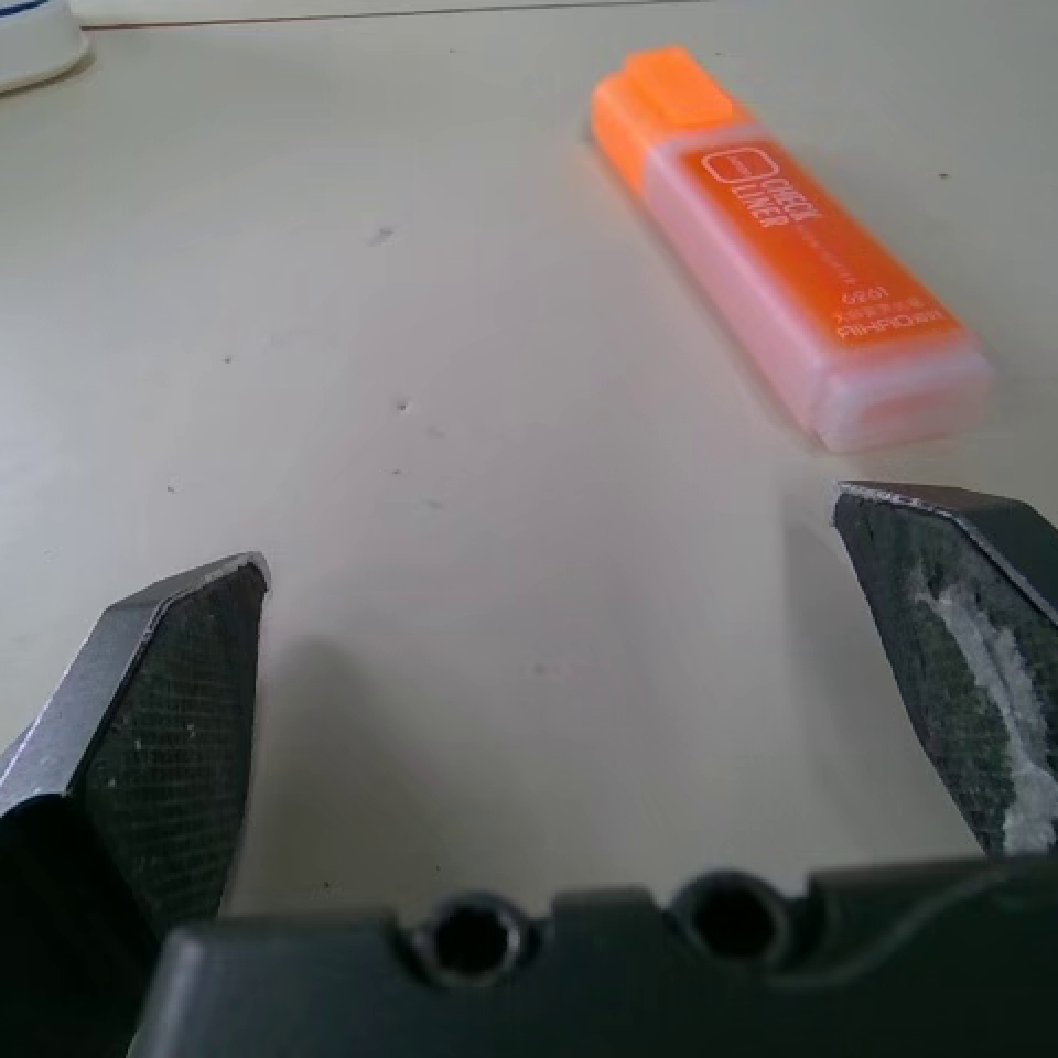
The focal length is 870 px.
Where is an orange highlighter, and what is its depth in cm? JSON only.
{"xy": [869, 362], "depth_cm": 11.4}
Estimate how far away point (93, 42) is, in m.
0.235
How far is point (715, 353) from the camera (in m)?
0.137
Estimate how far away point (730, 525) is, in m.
0.115
